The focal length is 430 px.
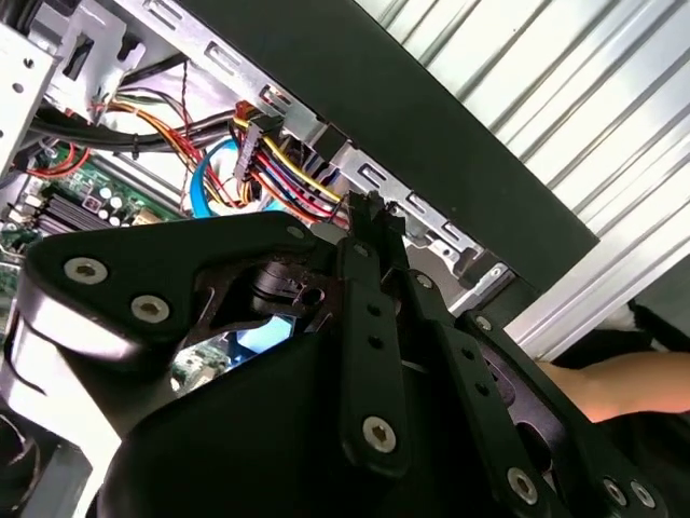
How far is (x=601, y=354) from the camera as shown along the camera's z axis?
1.785ft

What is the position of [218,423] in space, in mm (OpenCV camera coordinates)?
(-18, 24, 62)

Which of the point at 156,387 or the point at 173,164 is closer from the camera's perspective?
the point at 156,387

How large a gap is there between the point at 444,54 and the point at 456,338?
0.890 ft

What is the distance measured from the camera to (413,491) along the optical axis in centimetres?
6.5

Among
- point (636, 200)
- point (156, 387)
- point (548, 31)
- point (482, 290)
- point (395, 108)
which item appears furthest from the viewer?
point (636, 200)

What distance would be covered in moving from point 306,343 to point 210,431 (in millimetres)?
29

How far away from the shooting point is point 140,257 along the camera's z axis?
7.7cm

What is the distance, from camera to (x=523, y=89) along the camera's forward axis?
324mm

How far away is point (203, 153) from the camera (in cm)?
26.9

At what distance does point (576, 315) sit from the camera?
442 millimetres

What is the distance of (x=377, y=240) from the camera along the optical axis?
14.3 centimetres

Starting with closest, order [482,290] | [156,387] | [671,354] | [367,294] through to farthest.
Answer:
[156,387]
[367,294]
[482,290]
[671,354]

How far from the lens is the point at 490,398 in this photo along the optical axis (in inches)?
3.23

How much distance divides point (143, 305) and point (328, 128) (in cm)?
11.1

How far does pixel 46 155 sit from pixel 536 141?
14.58 inches

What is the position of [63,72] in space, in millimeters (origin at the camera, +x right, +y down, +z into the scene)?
(-157, -103, 237)

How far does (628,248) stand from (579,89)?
0.560ft

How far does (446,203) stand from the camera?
0.578 feet

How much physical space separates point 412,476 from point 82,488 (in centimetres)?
42.4

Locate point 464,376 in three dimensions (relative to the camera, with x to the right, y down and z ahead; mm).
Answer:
(24, 24, 85)

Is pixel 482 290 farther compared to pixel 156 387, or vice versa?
pixel 482 290

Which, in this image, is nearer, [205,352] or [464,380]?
[464,380]
